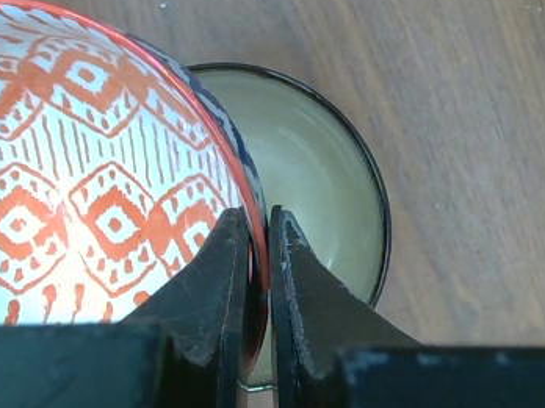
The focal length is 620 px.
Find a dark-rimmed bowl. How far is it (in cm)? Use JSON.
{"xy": [320, 163], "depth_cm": 24.1}
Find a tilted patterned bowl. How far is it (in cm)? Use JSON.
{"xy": [35, 163], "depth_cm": 18.4}
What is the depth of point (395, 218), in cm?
29.3
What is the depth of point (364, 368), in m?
0.033
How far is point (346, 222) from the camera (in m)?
0.238
